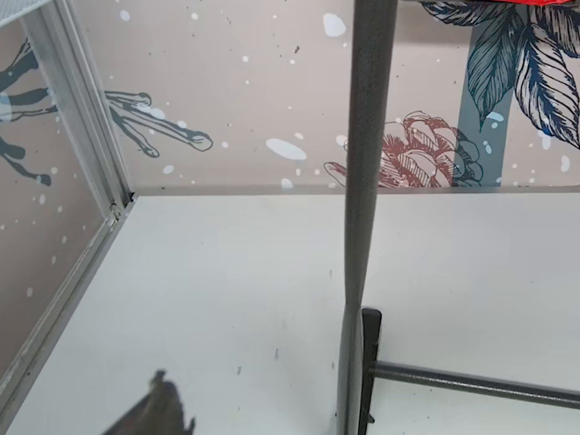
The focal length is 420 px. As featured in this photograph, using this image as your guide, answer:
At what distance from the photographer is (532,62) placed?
562 mm

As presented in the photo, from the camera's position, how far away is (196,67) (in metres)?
0.628

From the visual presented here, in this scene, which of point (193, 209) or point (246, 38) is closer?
point (246, 38)

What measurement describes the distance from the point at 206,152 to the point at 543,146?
22.01 inches

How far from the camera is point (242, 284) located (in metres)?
0.576

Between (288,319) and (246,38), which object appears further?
(246,38)

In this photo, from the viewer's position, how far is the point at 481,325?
48.8 cm

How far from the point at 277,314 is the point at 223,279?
0.091m

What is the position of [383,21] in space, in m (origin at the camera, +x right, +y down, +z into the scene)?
(0.032, -0.063, 0.136)

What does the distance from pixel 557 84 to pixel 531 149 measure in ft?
0.367

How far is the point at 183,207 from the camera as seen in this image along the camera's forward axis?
27.17 inches

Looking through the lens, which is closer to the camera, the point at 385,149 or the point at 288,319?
the point at 288,319

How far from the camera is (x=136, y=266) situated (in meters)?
0.617

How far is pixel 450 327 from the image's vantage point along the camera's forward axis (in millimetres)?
492

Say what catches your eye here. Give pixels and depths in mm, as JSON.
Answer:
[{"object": "rack post", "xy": [376, 49], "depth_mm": 143}]

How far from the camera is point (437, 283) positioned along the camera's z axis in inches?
21.16

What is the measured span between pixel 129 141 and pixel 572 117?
710 mm

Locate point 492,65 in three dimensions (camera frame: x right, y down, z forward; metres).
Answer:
(0.305, -0.214, 0.573)
